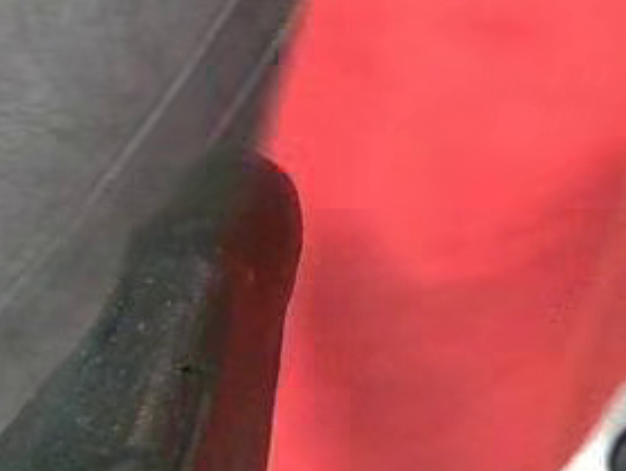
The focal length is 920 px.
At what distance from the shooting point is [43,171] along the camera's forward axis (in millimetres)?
347

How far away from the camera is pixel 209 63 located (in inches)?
14.38

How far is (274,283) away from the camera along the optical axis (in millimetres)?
83

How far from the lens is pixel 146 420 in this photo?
0.063 meters

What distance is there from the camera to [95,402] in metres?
0.065

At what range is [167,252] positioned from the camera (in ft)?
0.247

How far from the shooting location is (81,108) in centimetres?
34.6

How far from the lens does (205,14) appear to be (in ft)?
1.172

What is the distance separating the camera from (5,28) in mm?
336
